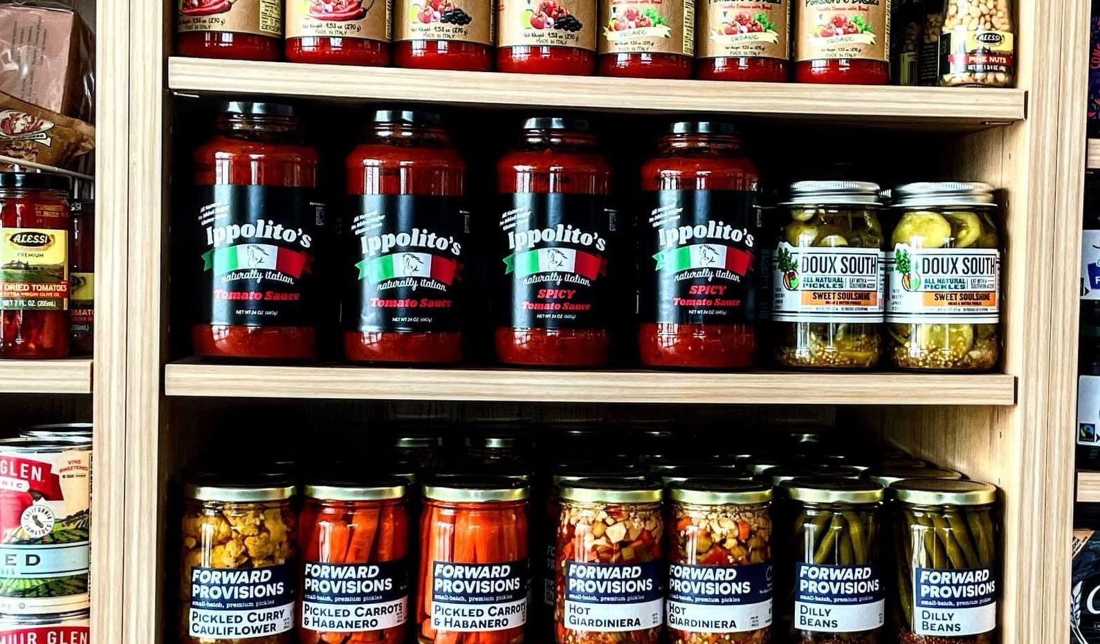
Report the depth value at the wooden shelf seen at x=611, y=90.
~108.1 cm
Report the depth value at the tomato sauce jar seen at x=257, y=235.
~107.9 cm
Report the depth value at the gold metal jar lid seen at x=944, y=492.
~110.9 cm
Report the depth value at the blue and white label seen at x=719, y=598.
~108.9 cm
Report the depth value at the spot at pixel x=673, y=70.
~110.2 cm
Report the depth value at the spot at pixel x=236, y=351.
~108.1 cm
